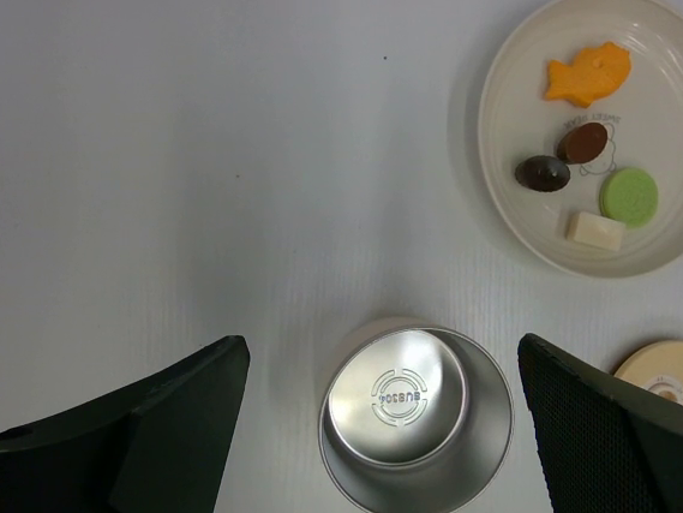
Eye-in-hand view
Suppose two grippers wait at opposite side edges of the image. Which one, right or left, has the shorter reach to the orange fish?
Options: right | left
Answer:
right
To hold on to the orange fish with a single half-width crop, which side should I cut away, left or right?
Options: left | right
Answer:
left
